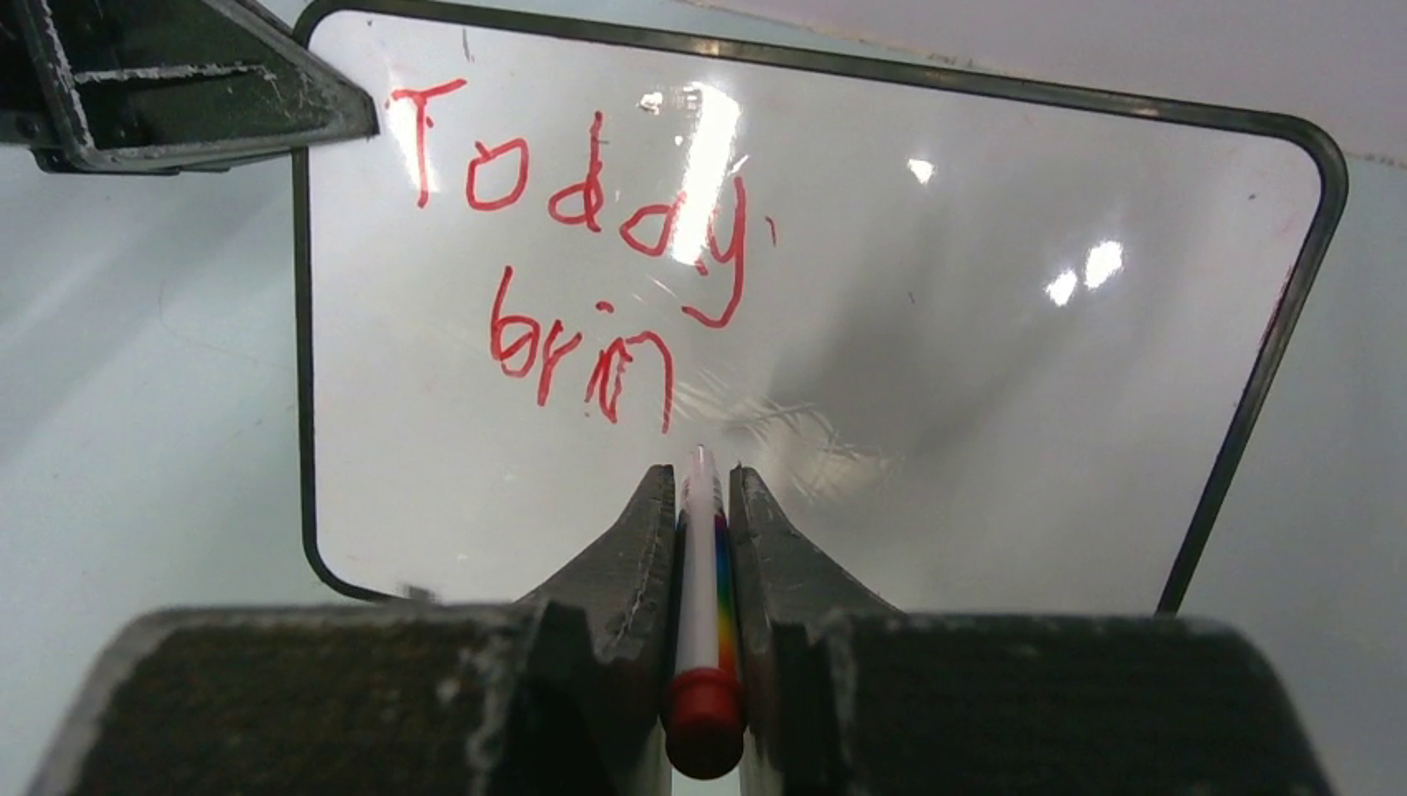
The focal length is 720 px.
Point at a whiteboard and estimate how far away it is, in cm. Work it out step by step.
Pixel: (916, 281)
Edge pixels: (299, 297), (1292, 322)
Apparent size = √((1292 - 299)² + (322 - 297)²) = 993 px
Physical size ≈ 29.8 cm
Depth = focal length × physical size / apparent size = 720 × 29.8 / 993 = 21.6 cm
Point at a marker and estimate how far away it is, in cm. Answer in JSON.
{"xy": [705, 722], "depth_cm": 7.0}
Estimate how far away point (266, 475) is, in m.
0.326
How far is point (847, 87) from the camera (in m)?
0.195
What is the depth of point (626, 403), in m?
0.228
